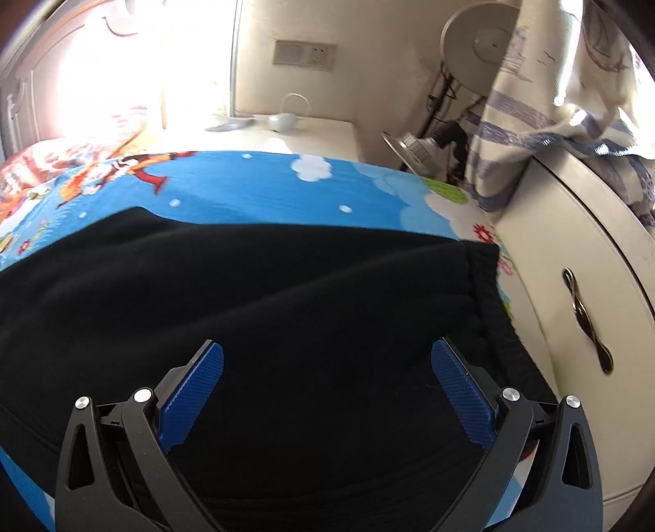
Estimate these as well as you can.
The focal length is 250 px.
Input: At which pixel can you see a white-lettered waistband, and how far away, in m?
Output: This photo doesn't show any white-lettered waistband.
